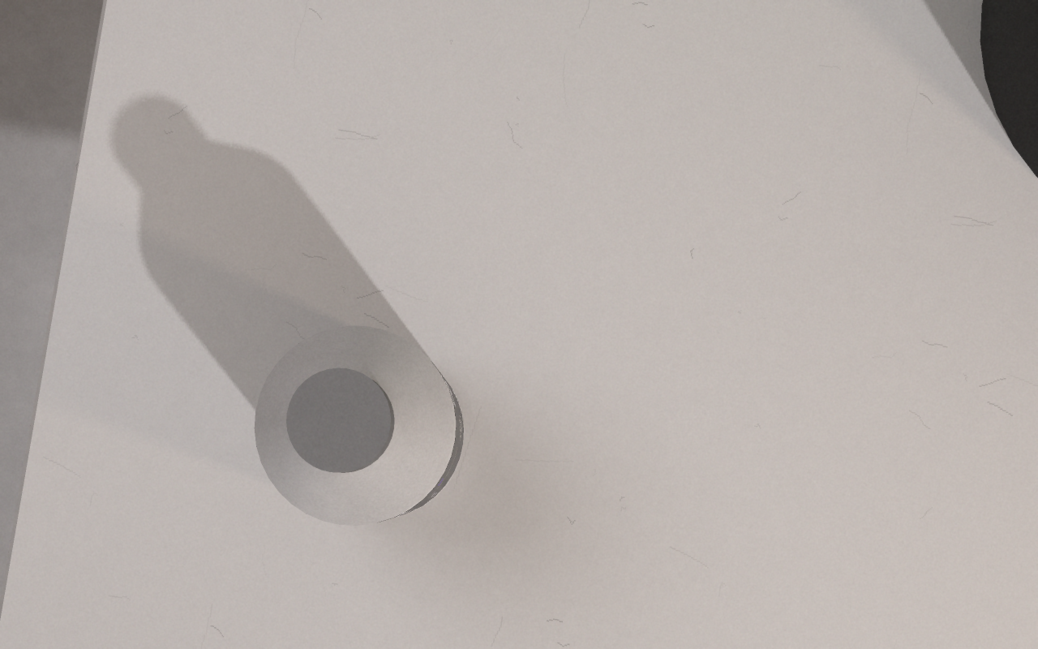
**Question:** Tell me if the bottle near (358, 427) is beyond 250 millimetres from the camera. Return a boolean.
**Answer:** True

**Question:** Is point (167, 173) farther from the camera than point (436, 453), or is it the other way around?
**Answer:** point (167, 173)

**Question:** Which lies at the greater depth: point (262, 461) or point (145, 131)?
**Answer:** point (145, 131)

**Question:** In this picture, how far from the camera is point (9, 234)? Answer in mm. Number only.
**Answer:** 1247

